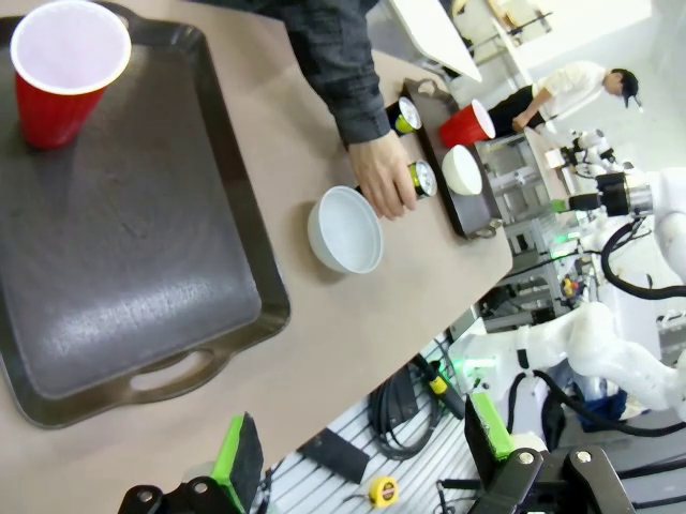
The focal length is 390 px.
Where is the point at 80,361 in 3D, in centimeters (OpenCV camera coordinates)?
(-20.8, 7.9, 26.5)

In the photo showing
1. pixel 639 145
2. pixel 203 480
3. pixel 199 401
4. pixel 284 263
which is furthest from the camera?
pixel 639 145

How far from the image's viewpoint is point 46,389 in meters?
0.237

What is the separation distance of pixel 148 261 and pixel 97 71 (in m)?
0.177

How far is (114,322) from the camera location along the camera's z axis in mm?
296

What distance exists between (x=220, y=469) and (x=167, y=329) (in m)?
0.269

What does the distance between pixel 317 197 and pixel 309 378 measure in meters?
0.245

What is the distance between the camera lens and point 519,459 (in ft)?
0.269

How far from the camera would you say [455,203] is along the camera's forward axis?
0.815 meters

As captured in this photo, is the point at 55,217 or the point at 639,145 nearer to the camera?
the point at 55,217

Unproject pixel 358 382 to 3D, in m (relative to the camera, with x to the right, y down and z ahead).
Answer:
(0.032, 0.157, 0.503)

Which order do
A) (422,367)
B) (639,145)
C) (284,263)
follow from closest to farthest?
(284,263)
(422,367)
(639,145)

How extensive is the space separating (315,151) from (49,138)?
1.242ft

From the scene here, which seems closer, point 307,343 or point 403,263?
point 307,343

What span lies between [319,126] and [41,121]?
1.408ft

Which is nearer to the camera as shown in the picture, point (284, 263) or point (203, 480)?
point (203, 480)

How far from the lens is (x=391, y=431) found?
72.3 cm

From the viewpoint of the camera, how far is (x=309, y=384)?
0.449m

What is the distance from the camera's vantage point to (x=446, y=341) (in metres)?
0.975

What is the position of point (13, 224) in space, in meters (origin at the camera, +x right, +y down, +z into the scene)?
(-0.264, -0.034, 0.241)

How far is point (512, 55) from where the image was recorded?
336.8 cm

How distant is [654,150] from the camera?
3.186 meters

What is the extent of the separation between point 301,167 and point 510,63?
4147 millimetres
